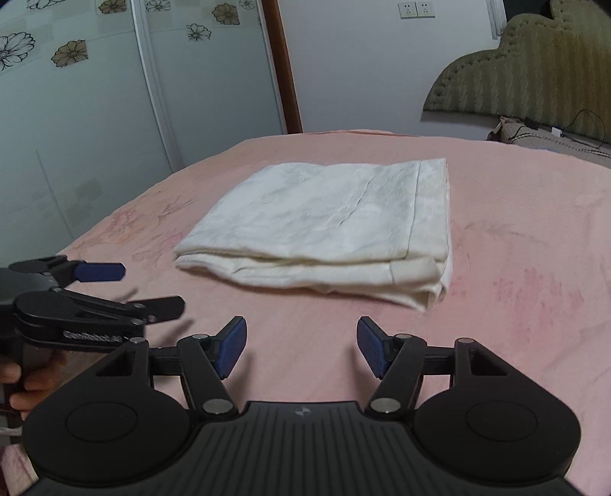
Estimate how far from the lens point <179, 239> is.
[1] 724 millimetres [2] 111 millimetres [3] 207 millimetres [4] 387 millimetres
4
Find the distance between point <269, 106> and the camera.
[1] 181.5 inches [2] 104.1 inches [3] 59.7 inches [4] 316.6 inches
3
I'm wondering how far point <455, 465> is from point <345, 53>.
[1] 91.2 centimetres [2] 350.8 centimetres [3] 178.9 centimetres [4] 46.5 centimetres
3
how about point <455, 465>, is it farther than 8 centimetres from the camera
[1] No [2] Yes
1
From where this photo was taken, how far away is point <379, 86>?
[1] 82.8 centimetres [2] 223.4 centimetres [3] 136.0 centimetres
3
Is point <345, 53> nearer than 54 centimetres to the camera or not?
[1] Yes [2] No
2
